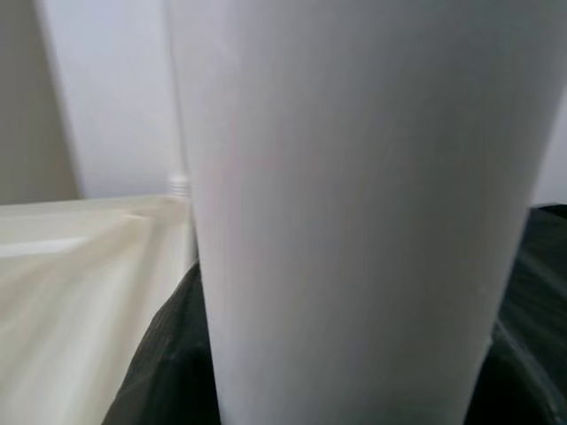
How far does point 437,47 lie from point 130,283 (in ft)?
1.047

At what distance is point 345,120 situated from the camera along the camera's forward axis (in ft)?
0.138

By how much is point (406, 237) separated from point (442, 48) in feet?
0.077

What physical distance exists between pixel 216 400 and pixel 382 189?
4.7 cm

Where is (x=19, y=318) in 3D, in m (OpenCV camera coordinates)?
(-0.209, 0.089, 0.281)

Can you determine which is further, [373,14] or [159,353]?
[159,353]

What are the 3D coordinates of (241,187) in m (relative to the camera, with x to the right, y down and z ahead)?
(-0.006, -0.003, 0.050)

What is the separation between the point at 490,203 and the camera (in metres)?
0.050

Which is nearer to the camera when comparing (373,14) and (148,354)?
(373,14)

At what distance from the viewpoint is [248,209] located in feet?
0.165

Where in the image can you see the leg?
(353, 203)

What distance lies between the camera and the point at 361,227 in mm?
47

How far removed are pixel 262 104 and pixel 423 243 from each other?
2.9cm

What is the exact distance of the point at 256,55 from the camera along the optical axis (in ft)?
0.138

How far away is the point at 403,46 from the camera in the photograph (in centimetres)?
3.9

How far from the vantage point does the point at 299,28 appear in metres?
0.039

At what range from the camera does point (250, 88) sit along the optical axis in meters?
0.044
